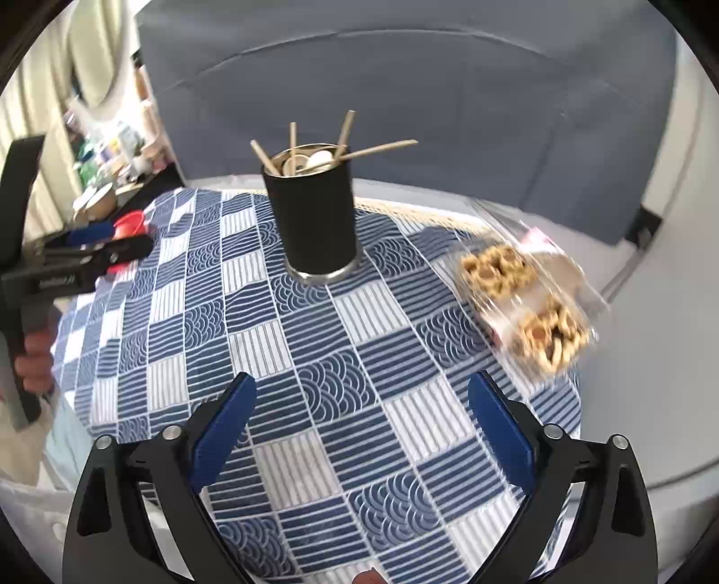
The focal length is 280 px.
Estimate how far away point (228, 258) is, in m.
0.424
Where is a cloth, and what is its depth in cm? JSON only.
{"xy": [360, 447], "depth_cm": 24.4}
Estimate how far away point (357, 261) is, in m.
0.391
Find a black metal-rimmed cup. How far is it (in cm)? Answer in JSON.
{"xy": [313, 205], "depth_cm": 28.6}
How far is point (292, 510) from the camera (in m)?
0.204
